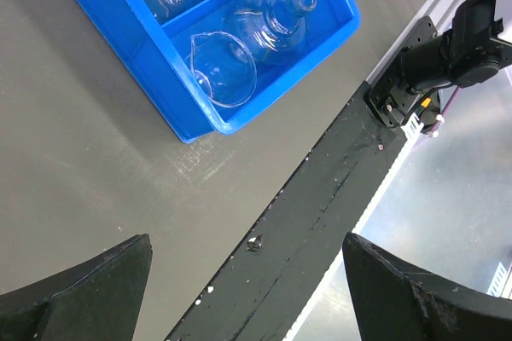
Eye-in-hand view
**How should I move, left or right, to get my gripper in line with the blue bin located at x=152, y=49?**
left

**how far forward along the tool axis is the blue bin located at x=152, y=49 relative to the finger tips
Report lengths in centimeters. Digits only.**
15.0

